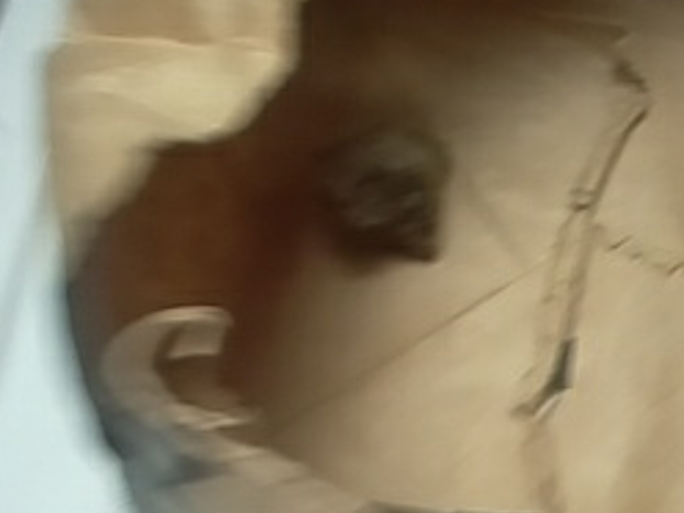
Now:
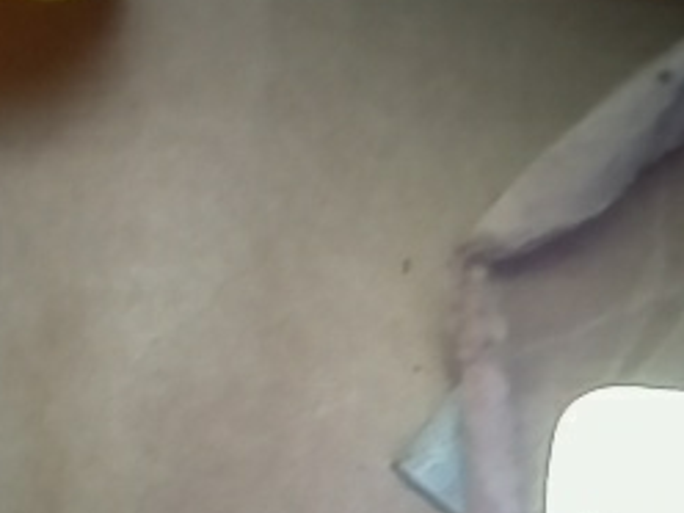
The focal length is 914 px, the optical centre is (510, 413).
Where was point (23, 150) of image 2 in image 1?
out of view
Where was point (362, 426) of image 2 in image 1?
out of view
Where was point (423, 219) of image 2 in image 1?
out of view
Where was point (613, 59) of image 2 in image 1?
out of view
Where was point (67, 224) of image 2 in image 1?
out of view
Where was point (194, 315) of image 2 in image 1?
out of view
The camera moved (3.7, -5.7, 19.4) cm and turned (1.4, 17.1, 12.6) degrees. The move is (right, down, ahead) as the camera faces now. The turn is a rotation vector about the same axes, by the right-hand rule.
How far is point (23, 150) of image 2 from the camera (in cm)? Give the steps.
Same point in image 1: out of view, so can't triangulate
Estimated depth ≈ 7.0 cm
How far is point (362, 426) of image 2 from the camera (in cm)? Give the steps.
Same point in image 1: out of view, so can't triangulate
Estimated depth ≈ 7.3 cm
